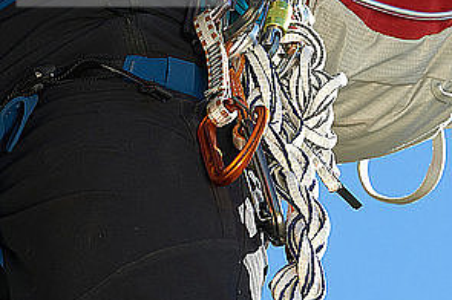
range to the orange carabiner seen at (241, 155): 1.63 metres.
depth reading for the coiled white rope seen at (298, 164): 1.81 metres.
width (the orange carabiner seen at (241, 155)): 0.05 metres.
